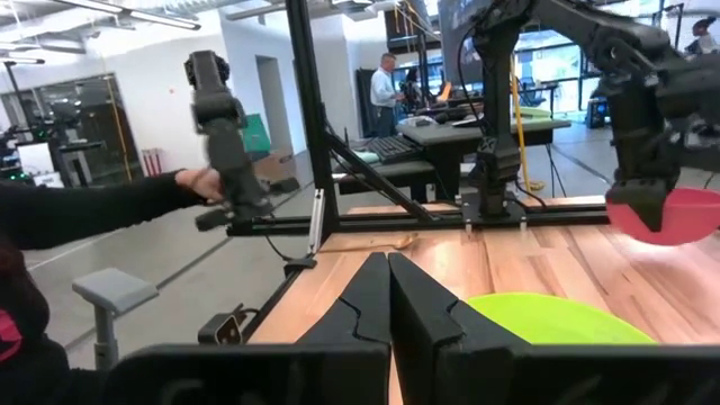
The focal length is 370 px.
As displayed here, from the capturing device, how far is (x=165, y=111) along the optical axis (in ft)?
16.595

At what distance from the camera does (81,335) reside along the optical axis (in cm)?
203.9

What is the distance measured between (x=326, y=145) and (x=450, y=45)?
0.864 m

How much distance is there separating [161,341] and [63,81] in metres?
4.515

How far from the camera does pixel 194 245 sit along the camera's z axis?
318.5 centimetres

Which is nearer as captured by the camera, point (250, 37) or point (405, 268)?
point (405, 268)

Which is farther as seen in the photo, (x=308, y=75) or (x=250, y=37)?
(x=250, y=37)

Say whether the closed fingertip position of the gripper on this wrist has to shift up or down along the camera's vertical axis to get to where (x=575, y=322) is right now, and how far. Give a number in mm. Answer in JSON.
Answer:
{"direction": "down", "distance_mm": 116}

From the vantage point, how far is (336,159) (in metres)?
0.835

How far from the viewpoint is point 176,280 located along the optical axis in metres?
2.563

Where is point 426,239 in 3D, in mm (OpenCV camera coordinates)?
(144, 69, 755)

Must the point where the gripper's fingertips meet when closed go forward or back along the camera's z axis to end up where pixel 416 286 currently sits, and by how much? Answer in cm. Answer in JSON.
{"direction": "back", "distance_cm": 2.7}

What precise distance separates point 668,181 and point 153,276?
9.796ft

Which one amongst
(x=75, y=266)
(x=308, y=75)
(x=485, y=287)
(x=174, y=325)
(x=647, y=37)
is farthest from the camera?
(x=75, y=266)

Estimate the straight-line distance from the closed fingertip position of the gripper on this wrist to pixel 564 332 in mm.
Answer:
392

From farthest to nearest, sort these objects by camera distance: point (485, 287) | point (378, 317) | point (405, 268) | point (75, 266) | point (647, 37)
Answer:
point (75, 266) → point (485, 287) → point (647, 37) → point (405, 268) → point (378, 317)

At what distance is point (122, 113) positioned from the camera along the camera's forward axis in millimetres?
4982

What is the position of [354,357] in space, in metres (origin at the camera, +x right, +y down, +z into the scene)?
(0.000, 0.015, 0.036)

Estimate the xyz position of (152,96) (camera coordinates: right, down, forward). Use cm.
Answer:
(-281.4, -150.3, 499.9)

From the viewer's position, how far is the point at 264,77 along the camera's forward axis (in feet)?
18.201

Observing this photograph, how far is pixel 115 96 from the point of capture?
4916 mm

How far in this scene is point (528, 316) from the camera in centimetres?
43.8

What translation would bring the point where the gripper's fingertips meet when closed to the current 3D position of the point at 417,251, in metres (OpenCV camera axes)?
(0.106, 0.070, 0.592)

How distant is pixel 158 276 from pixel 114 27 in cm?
391.2

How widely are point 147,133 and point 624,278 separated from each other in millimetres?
5762

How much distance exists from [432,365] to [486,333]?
1.1cm

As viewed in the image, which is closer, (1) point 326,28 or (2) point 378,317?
(2) point 378,317
